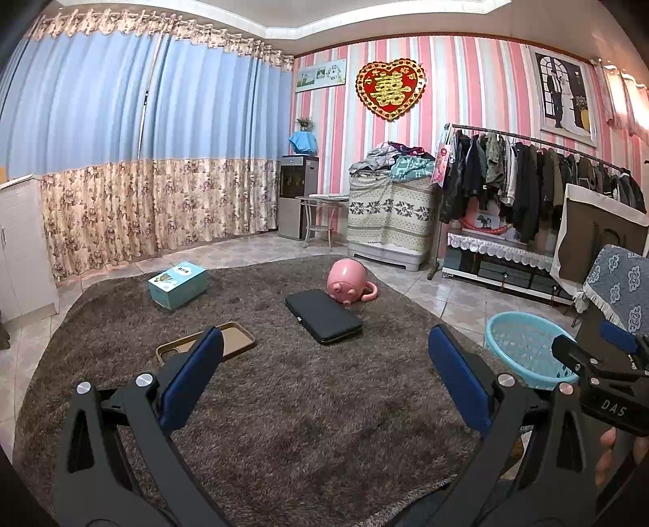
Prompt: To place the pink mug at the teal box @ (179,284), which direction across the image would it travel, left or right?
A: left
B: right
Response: A: left

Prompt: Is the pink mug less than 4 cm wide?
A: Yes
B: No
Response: B: No

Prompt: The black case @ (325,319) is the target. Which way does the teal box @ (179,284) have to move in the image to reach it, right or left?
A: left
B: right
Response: B: right

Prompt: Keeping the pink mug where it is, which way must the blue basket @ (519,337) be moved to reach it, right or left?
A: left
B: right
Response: A: left

